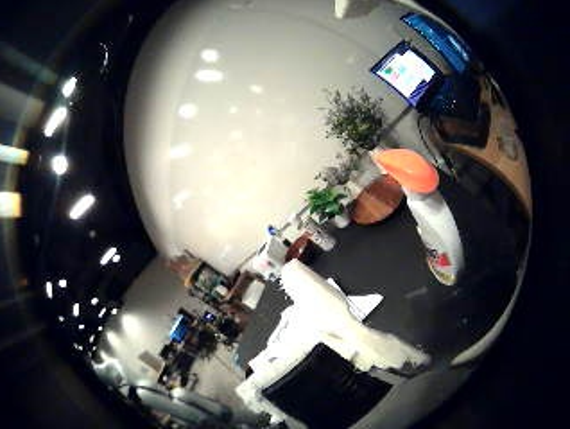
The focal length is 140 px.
- Looking at this photo, what's the depth of the spot at (275, 309) in m?
- 0.603 meters
- Can you tell if the spot at (183, 277) is closer to the camera than the spot at (192, 194)?
- Nope
- which one closer to camera, the spot at (190, 112) or the spot at (364, 117)?
- The spot at (364, 117)
- depth of the spot at (337, 178)
Measure in m.
- 0.618 meters
- Along the viewing direction, how far away is the spot at (189, 185) in m?
- 1.165 meters
